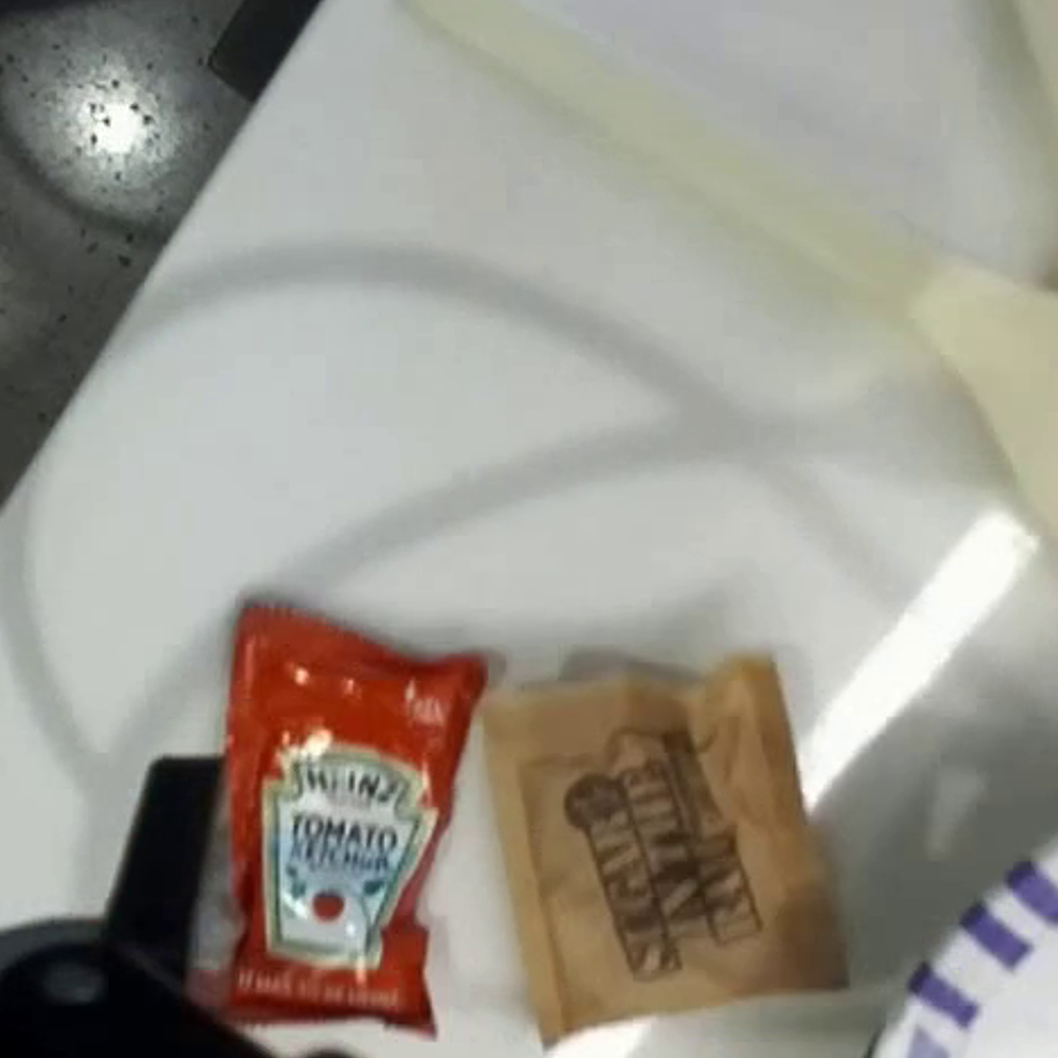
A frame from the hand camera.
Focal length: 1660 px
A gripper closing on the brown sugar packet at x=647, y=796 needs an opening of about 4.6 cm.
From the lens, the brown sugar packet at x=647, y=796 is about 25.1 cm away.
